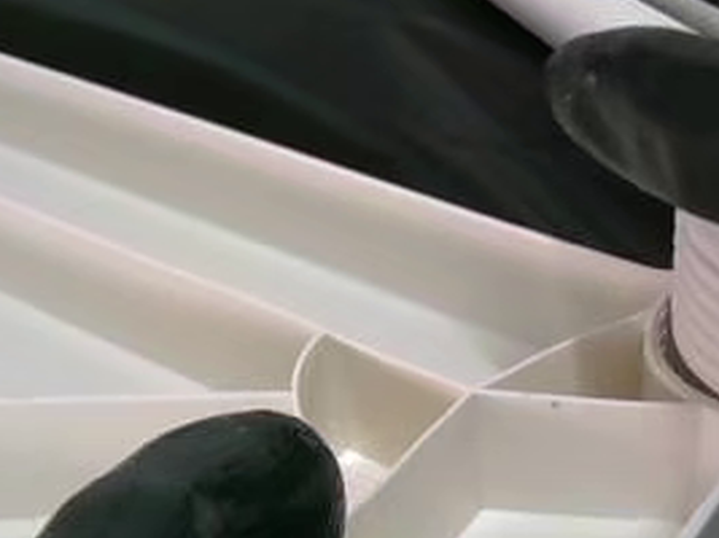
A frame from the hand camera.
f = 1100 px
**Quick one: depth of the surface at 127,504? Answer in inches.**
3.0

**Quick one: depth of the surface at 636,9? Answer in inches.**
15.1

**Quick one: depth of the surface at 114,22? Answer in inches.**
16.9

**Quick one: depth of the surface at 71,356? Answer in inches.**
9.9

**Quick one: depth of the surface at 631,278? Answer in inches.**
8.8

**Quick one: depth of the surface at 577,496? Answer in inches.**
7.5

